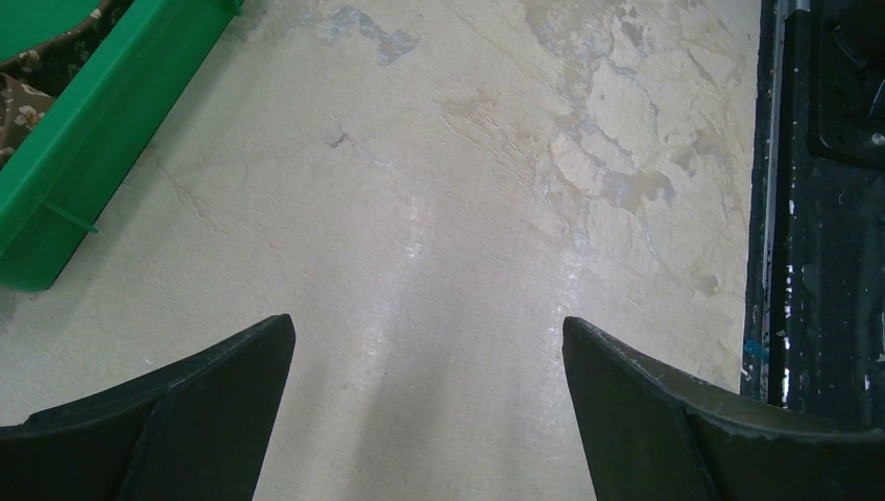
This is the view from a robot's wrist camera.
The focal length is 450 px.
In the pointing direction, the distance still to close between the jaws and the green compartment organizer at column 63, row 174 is 0.070m.
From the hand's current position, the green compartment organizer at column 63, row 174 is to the left.
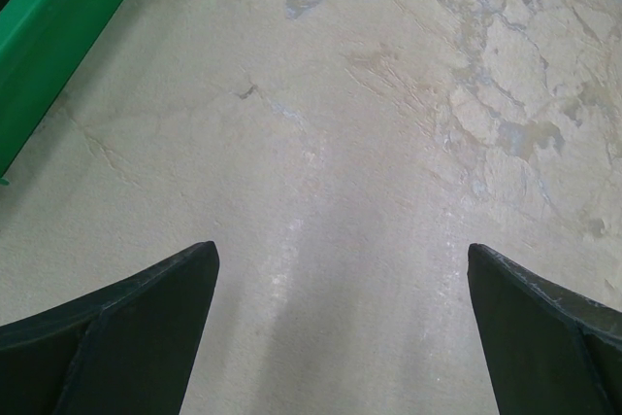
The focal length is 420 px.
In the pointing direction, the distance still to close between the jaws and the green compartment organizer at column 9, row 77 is 0.077m.
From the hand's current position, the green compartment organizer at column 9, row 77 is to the left.
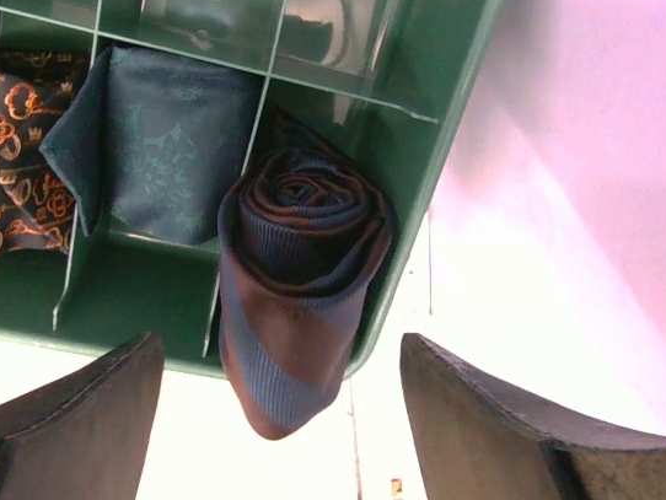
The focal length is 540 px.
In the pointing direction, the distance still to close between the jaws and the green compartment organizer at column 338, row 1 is 0.157m.
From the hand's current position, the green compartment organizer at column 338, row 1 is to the right.
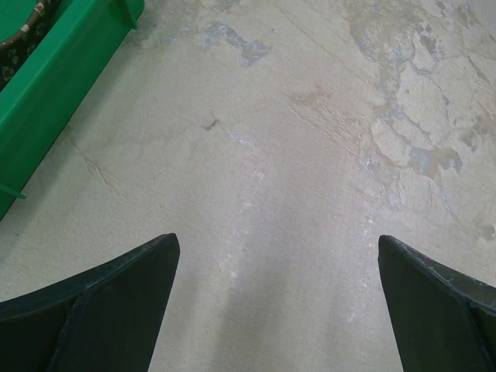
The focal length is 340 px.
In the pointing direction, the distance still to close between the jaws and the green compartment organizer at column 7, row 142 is 0.053m.
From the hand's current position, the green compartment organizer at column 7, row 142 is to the left.
